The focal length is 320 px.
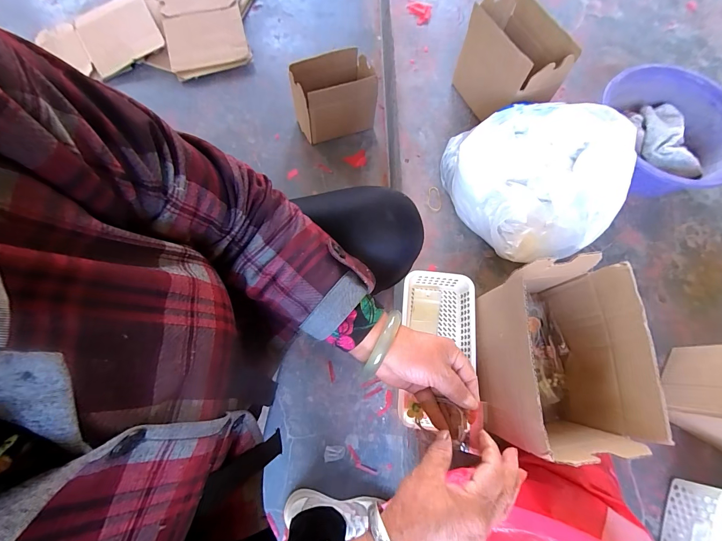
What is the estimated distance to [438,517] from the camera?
0.25 metres

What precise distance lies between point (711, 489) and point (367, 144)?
3.289ft

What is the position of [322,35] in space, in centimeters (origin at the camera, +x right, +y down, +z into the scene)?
(-12.8, -78.3, 107.3)

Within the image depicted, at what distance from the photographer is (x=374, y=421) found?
2.439 feet

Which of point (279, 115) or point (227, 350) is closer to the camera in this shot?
point (227, 350)

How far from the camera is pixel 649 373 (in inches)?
15.70

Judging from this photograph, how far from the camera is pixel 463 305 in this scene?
0.62 metres

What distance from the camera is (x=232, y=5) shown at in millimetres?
1062

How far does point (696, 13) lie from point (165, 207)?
54.98 inches

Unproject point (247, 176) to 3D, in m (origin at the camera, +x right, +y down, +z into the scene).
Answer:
(-0.115, -0.096, 0.328)

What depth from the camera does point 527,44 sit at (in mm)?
662

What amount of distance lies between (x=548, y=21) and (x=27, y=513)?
88.9 centimetres

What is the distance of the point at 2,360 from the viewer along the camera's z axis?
0.13 m

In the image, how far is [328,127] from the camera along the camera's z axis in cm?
92.3

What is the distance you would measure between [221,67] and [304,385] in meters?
1.00

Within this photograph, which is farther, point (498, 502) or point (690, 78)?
point (690, 78)

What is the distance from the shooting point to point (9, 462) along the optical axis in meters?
0.14

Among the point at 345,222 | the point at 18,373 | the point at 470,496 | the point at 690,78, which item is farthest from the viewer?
the point at 690,78

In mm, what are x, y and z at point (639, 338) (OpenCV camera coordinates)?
(354, 86, 414)

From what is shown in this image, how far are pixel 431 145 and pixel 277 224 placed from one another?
1.772 ft

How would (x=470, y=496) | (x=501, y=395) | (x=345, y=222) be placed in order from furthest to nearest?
(x=501, y=395)
(x=345, y=222)
(x=470, y=496)

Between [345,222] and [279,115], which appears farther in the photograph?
[279,115]

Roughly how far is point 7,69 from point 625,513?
0.76 m
